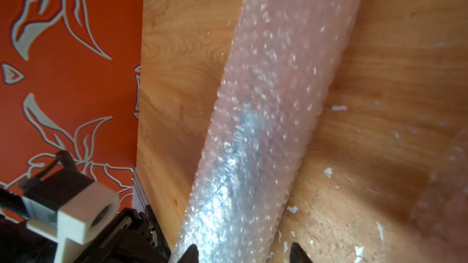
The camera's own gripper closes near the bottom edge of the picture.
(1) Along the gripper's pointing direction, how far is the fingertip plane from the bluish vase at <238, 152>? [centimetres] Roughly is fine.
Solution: 5
